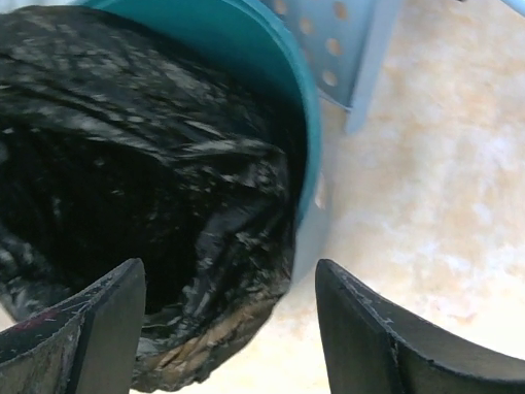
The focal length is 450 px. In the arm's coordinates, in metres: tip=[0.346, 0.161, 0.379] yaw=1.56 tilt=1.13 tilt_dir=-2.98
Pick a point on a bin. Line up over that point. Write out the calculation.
Bin: at (257, 38)
Where the gripper would land: (289, 283)
Offset right in the image: about -0.023 m
Offset up in the image: about 0.160 m
Image right, in the arm's axes = (cos(yaw), sin(yaw)) = (cos(1.56), sin(1.56)) = (0.011, 1.000)
Image up, in the arm's axes = (-sin(yaw), cos(yaw)) = (-1.000, 0.011)
Move = offset right * image right + offset up * image up = -0.023 * (0.011, 1.000) + 0.160 * (-1.000, 0.011) = (-0.160, -0.021) m
Target = tip + move = (0.346, 0.161) + (-0.160, -0.021) = (0.186, 0.140) m
Length of the move = sqrt((-0.160)^2 + (-0.021)^2) = 0.161 m
Already lined up (within 0.02 m)? 0.161 >= 0.02, so no
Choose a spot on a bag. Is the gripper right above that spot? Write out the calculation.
Bag: at (113, 173)
Where the gripper would land: (289, 283)
Offset right in the image: about -0.120 m
Offset up in the image: about 0.074 m
Image right, in the arm's axes = (cos(yaw), sin(yaw)) = (cos(1.56), sin(1.56)) = (0.011, 1.000)
Image up, in the arm's axes = (-sin(yaw), cos(yaw)) = (-1.000, 0.011)
Move = offset right * image right + offset up * image up = -0.120 * (0.011, 1.000) + 0.074 * (-1.000, 0.011) = (-0.075, -0.119) m
Target = tip + move = (0.346, 0.161) + (-0.075, -0.119) = (0.271, 0.042) m
Length of the move = sqrt((-0.075)^2 + (-0.119)^2) = 0.141 m
Lined up (within 0.02 m)? 0.141 >= 0.02, so no
